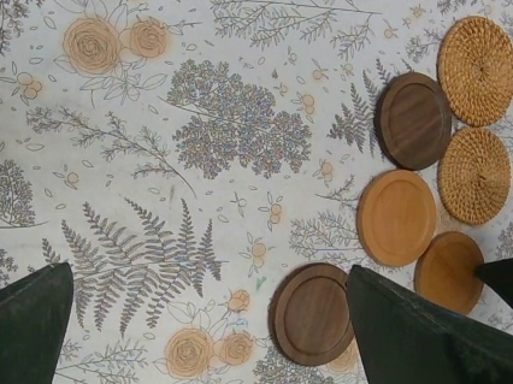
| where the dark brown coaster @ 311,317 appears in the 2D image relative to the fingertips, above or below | Below. |
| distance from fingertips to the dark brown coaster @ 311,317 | 27.6 centimetres. |
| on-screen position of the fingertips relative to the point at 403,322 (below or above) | Above. |
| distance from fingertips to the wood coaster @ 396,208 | 33.1 centimetres. |
